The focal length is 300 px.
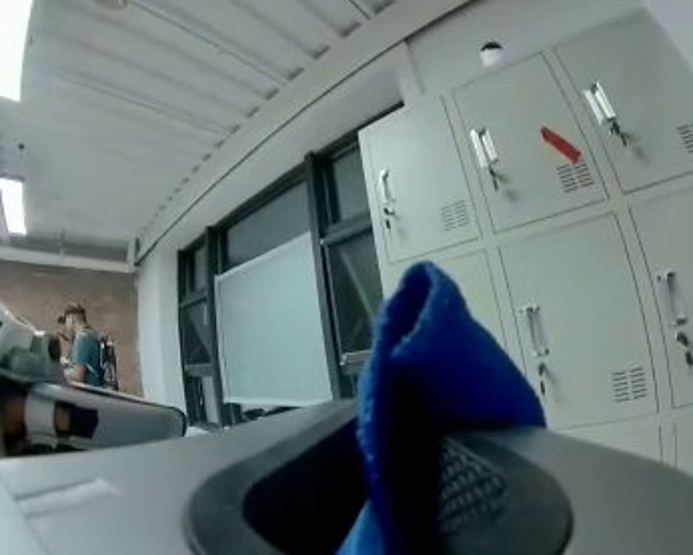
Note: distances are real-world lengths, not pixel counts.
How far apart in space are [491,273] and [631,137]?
16.74 inches

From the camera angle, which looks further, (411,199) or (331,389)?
(331,389)

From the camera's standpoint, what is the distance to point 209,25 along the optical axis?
1251 mm

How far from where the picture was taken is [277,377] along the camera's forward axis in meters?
2.270

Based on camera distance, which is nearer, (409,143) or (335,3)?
(409,143)

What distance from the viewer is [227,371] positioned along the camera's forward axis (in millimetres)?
2710

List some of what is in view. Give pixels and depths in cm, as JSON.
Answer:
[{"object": "blue cloth", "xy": [411, 411], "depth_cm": 8.9}]

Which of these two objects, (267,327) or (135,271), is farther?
(135,271)

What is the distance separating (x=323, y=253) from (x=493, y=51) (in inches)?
60.76

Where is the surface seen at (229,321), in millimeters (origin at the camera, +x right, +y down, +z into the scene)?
(-1081, 409, 2732)

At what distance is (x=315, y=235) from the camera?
203.0cm

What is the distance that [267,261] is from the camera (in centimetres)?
243.3

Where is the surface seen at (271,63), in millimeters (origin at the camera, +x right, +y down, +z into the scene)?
(-490, -1296, 1592)

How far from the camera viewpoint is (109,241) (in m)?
3.339

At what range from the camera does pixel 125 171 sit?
2.235 metres

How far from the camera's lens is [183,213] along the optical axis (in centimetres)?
268.3

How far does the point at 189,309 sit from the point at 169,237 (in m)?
0.810

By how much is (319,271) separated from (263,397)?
1185 millimetres
